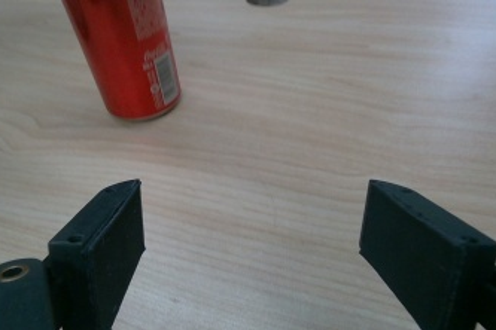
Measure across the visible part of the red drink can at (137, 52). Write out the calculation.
True size ≈ 5.3 cm
Endpoints: (88, 63), (171, 46)
Apparent size = √((171 - 88)² + (63 - 46)²) = 85 px
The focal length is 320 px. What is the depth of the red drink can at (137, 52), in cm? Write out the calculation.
Depth = focal length · true size / apparent size = 320 · 5.3 / 85 = 20.0 cm
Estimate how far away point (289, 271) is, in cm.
14.9
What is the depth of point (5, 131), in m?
0.238
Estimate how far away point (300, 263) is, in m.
0.151
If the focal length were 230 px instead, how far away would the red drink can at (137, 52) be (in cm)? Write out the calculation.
Depth = focal length · true size / apparent size = 230 · 5.3 / 85 = 14.3 cm
